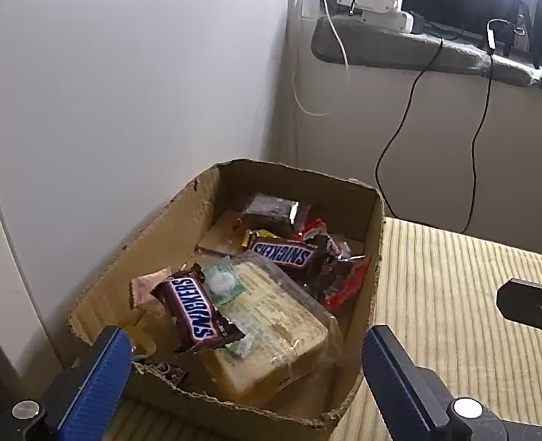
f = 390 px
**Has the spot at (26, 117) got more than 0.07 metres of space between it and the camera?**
yes

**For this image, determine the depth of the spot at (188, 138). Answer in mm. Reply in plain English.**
Seen from the camera, the spot at (188, 138) lies at a depth of 389 millimetres.

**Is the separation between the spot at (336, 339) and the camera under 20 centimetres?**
no

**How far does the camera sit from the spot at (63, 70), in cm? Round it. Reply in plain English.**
Measured from the camera, the spot at (63, 70) is 19 centimetres away.

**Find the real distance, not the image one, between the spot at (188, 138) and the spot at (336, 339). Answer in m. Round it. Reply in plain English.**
The Euclidean distance from the spot at (188, 138) to the spot at (336, 339) measures 0.25 metres.

